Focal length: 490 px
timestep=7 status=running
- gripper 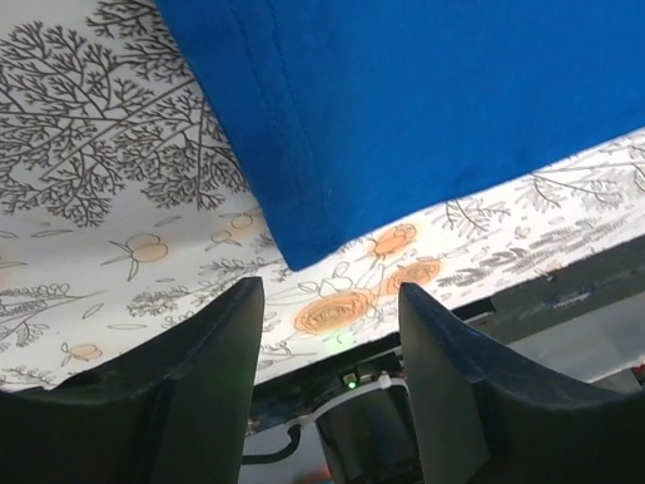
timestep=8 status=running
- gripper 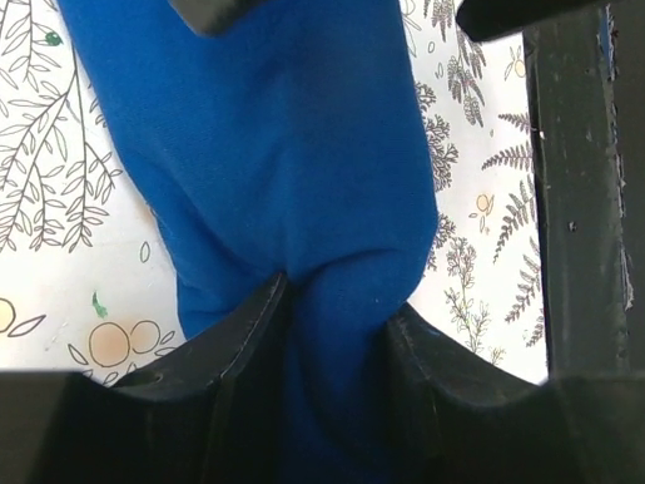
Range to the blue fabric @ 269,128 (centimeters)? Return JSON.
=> {"result_cm": 11.4}
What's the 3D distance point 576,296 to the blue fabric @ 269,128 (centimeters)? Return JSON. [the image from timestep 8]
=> {"result_cm": 21.2}
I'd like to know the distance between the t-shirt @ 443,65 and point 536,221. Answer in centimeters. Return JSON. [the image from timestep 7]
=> {"result_cm": 12.2}
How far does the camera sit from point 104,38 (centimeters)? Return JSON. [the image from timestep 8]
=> {"result_cm": 12.3}
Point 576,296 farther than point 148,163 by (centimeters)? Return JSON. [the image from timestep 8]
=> {"result_cm": 12.2}
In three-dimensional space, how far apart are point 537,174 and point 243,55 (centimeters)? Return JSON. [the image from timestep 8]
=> {"result_cm": 18.3}
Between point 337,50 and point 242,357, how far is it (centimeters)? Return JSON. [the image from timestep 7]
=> {"result_cm": 7.7}
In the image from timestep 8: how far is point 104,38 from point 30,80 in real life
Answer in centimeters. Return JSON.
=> {"result_cm": 2.8}
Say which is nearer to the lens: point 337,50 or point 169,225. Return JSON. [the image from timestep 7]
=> {"result": "point 337,50"}
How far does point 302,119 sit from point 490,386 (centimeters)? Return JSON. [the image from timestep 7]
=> {"result_cm": 8.3}
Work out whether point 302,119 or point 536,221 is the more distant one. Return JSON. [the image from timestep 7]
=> {"result": "point 536,221"}
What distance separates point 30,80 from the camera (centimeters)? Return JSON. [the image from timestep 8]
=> {"result_cm": 13.4}
